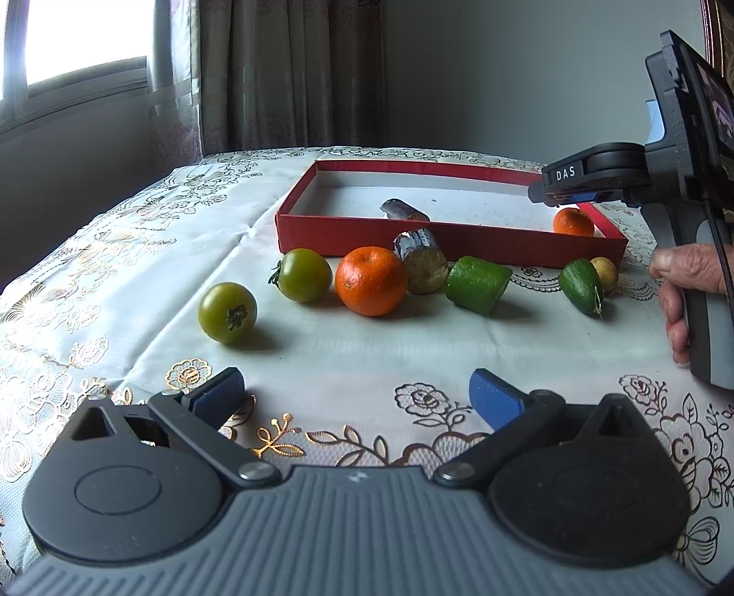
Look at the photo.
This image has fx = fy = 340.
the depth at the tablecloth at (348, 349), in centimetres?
18.4 cm
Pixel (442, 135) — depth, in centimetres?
121.2 cm
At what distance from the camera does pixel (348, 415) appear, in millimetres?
147 mm
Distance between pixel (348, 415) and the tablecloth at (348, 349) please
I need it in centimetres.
4.4 cm
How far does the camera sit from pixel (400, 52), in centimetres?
111.7 cm
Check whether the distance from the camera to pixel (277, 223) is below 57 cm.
Yes
